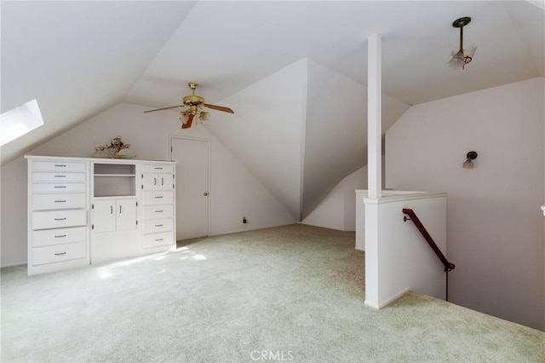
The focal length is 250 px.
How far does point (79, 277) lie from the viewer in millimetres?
2990

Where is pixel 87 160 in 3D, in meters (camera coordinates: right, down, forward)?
(-2.53, -0.28, 3.47)

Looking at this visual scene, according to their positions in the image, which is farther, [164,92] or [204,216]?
[204,216]

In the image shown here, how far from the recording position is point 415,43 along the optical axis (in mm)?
2580

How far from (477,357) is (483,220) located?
121 inches

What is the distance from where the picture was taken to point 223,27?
2.25m

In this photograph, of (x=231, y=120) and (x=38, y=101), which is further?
(x=231, y=120)

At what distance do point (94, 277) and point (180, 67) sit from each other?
2681mm

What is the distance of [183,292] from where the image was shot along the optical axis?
8.46ft

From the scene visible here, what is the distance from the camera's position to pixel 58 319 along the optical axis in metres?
2.09

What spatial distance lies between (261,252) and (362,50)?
3061 millimetres

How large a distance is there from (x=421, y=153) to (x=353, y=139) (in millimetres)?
1224

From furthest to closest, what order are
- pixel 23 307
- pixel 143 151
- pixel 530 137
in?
pixel 143 151, pixel 530 137, pixel 23 307

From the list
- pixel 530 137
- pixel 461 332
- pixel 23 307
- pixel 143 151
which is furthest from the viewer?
pixel 143 151

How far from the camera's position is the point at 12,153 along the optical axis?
10.1 ft

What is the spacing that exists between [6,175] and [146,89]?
2177 mm

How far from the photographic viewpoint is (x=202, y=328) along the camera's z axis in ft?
6.46

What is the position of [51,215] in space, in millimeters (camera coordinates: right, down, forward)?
(-2766, 421, 3182)

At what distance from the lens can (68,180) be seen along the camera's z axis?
3330mm

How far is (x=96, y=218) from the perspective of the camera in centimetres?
350

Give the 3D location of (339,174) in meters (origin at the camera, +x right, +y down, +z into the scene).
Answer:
(1.46, -0.16, 5.56)

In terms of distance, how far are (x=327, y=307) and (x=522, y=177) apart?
3.50m

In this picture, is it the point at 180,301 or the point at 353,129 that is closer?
the point at 180,301
